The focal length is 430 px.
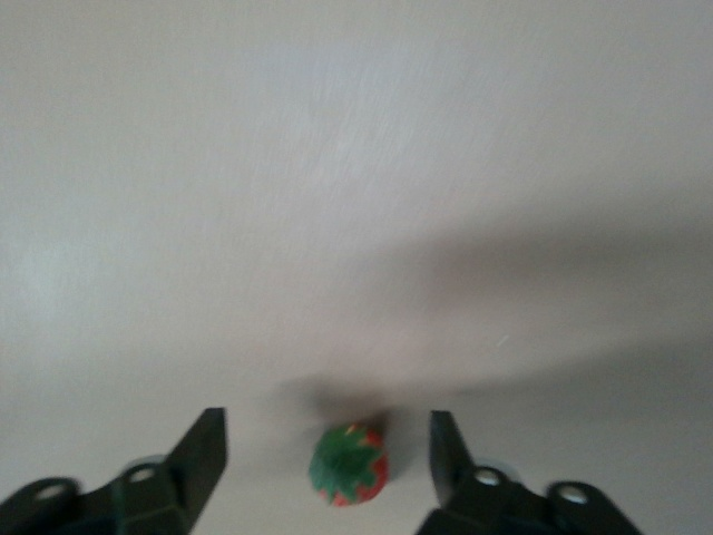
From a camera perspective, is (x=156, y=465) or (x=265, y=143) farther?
(x=265, y=143)

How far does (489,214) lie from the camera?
6.45 inches

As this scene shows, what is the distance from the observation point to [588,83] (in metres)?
0.148

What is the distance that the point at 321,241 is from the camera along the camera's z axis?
18.3 cm

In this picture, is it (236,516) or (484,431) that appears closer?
(484,431)

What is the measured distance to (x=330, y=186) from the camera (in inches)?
7.01

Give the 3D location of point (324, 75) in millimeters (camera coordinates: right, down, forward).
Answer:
(-14, -77, 171)

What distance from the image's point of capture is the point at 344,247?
7.11 inches

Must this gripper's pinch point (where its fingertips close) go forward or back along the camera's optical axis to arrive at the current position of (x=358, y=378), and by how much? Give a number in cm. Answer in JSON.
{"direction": "forward", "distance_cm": 2.5}

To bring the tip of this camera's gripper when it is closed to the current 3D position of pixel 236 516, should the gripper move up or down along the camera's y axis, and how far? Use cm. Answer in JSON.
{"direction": "down", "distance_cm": 6.7}

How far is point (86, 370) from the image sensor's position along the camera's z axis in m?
0.229

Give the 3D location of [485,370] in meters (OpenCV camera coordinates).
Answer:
(0.051, 0.041, 0.174)

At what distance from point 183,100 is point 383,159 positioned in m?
0.094

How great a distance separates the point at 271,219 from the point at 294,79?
0.190 ft

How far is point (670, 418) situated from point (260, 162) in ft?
0.621

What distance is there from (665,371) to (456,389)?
76 mm

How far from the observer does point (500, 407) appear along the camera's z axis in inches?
6.88

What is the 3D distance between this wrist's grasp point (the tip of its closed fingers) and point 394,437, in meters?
0.039

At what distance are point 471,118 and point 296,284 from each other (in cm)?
9.8

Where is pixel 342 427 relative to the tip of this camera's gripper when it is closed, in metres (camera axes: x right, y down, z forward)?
(0.003, 0.010, 0.025)

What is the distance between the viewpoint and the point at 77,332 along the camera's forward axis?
0.740 feet

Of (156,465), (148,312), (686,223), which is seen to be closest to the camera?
(156,465)

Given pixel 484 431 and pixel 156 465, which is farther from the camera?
pixel 484 431

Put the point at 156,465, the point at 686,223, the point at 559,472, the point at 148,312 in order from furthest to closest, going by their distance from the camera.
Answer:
the point at 148,312
the point at 559,472
the point at 686,223
the point at 156,465

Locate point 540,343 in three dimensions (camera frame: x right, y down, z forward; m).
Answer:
(0.070, 0.029, 0.167)

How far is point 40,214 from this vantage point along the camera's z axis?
218mm

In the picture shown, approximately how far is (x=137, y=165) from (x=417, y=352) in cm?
15.4
